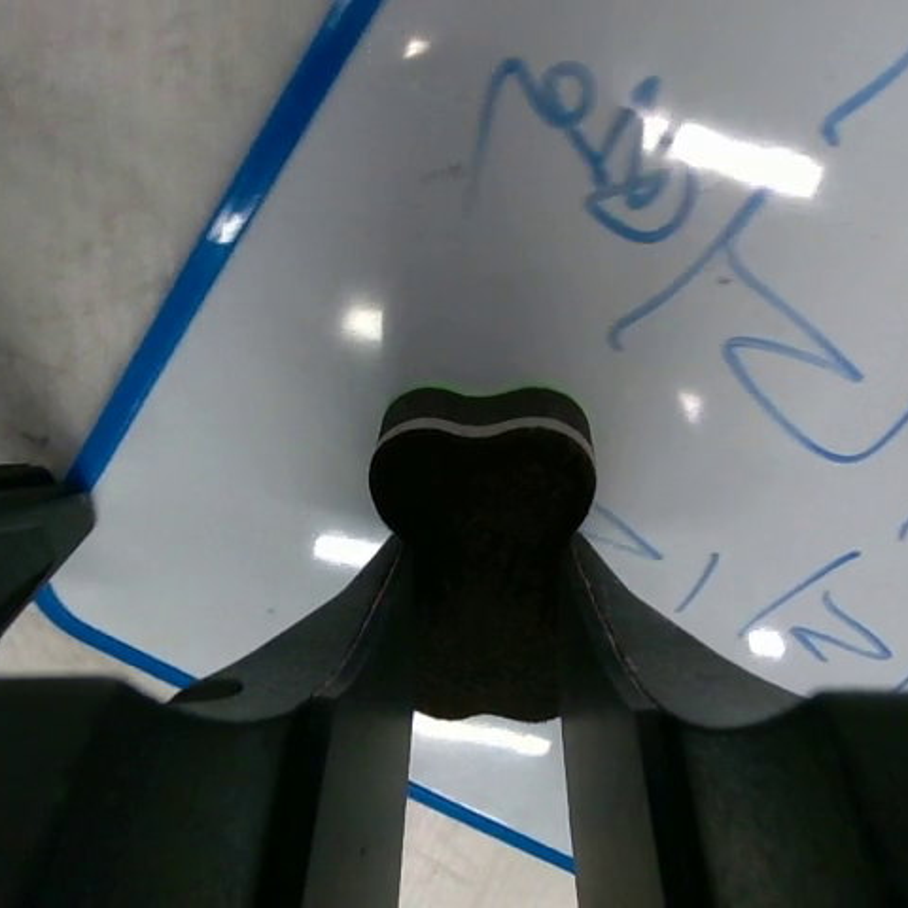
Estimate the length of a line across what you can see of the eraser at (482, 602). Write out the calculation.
Real span ≈ 6.8 cm
Edge pixels: (482, 398), (482, 714)
Apparent span = 714 - 398 = 316 px
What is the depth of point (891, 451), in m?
0.14
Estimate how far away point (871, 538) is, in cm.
15.7
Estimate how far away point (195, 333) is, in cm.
14.7
